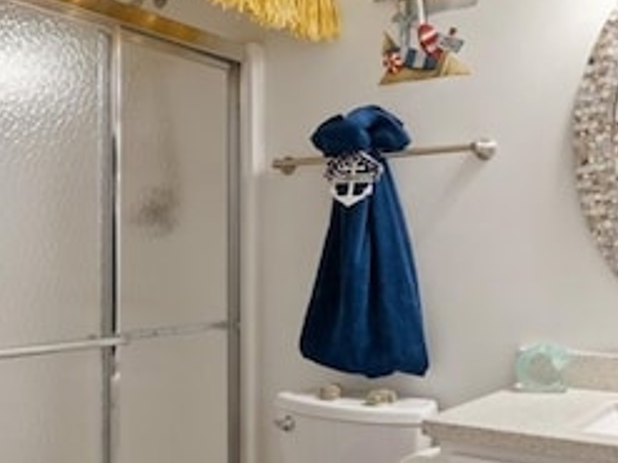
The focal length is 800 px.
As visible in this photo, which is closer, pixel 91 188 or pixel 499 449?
pixel 499 449

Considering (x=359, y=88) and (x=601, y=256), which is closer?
(x=601, y=256)

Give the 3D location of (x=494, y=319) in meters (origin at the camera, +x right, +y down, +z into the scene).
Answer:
(0.48, 0.23, 2.10)

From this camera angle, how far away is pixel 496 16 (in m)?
2.15

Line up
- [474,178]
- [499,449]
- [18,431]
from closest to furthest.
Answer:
1. [499,449]
2. [18,431]
3. [474,178]

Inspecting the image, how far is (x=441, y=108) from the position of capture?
2.21 meters

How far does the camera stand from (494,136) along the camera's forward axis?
2.13 metres

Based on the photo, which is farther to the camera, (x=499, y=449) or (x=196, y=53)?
(x=196, y=53)

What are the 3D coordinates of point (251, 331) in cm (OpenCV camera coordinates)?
(-18, 32, 248)

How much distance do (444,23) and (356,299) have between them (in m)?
0.78

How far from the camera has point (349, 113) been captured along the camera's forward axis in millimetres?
2282

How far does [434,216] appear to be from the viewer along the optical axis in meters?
2.20

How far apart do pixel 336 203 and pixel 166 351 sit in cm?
64

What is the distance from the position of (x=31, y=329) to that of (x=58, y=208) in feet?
0.98

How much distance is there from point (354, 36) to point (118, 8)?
0.70 meters

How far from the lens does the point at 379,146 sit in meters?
2.16

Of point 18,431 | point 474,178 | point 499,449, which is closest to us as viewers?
point 499,449

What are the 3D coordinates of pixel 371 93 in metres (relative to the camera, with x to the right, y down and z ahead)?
(0.17, -0.39, 2.34)

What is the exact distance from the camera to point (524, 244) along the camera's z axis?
206 centimetres

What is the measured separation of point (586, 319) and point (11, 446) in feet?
4.61

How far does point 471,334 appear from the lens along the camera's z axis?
2127mm

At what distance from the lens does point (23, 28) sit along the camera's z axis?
1852 millimetres

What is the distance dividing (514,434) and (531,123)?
904 mm
